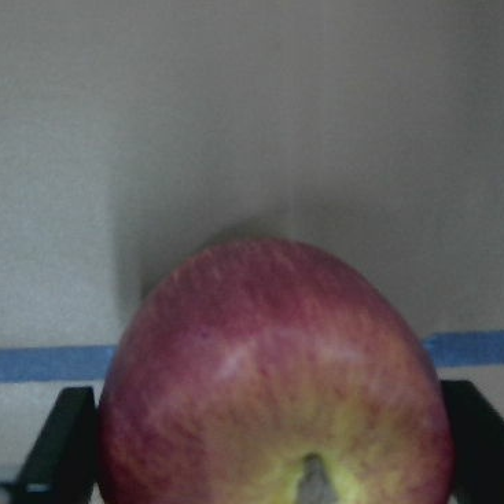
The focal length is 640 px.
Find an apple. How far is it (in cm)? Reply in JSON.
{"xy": [267, 381], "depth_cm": 12.8}
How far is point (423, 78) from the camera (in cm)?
16.8
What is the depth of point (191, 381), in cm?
13.0
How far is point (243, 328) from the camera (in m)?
0.134
